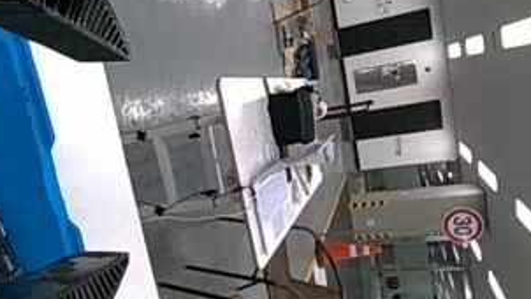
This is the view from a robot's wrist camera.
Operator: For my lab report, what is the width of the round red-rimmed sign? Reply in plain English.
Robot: The width across the round red-rimmed sign works out to 0.44 m.
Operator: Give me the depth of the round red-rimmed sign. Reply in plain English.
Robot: The estimated depth of the round red-rimmed sign from the camera is 4.52 m.
